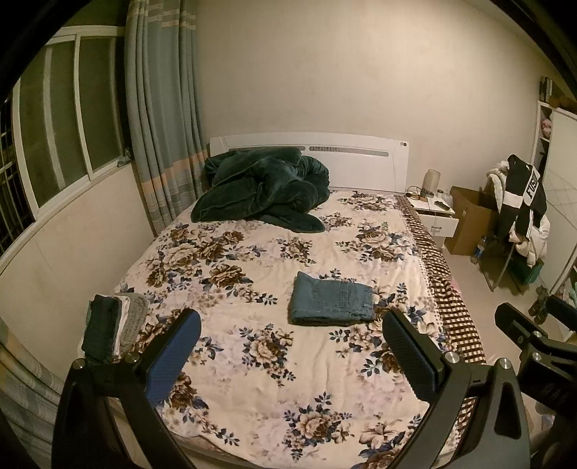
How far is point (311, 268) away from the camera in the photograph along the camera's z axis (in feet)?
3.50

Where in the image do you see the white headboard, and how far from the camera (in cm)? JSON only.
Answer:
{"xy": [360, 159], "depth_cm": 179.3}

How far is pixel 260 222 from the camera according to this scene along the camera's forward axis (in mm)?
1403

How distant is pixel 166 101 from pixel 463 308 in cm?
231.5

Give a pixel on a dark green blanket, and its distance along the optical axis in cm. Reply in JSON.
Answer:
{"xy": [263, 187], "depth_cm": 135.5}

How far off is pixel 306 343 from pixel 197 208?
1.20 m

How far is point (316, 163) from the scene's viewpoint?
5.783 ft

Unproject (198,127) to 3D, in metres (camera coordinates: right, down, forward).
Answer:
(-0.881, -1.115, 1.745)

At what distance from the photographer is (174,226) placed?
1.39 meters

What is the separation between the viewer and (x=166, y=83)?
115.0 centimetres

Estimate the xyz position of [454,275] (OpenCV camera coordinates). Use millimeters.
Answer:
(1529, 284, 1648)

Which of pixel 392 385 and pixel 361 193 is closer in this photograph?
pixel 392 385

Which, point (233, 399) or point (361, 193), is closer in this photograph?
point (233, 399)

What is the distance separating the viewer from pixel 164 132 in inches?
51.49

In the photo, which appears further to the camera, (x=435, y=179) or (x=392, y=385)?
(x=435, y=179)

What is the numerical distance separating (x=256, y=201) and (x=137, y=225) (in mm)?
913

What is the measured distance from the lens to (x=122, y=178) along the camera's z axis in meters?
1.11

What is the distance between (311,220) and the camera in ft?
4.49

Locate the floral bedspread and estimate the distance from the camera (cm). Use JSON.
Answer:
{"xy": [274, 364], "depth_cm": 67.3}

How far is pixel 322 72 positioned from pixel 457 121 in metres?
1.37
